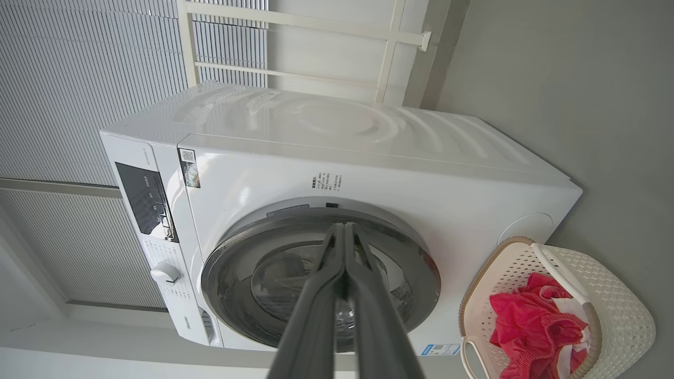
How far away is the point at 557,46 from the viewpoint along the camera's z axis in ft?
1.666

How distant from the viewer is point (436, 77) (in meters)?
0.979

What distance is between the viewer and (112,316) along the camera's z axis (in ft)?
6.336

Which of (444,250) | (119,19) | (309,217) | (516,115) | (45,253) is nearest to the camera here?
(309,217)

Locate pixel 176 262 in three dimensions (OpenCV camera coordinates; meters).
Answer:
(-0.330, 0.157, 0.537)

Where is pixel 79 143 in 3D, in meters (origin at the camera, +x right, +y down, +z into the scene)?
(-1.303, -0.227, 1.290)

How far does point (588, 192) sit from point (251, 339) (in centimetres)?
72.5

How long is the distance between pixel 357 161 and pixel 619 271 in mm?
428

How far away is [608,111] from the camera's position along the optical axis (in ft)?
1.313

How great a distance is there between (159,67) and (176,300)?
1027 mm

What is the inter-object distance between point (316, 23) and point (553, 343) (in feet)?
3.667

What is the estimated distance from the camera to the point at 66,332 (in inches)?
69.62

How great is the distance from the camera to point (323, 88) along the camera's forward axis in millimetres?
1152

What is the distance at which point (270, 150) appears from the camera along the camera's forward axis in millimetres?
403

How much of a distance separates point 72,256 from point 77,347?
629 mm

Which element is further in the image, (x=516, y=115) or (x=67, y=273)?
(x=67, y=273)

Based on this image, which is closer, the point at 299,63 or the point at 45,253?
the point at 299,63

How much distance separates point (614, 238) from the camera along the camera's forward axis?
38.0 cm

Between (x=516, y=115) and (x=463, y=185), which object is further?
(x=516, y=115)

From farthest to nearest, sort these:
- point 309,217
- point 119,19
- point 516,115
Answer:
1. point 119,19
2. point 516,115
3. point 309,217

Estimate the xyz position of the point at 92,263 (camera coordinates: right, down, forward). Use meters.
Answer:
(-1.665, 0.527, 1.736)

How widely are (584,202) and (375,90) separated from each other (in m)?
0.883

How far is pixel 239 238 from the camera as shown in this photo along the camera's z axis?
1.356ft
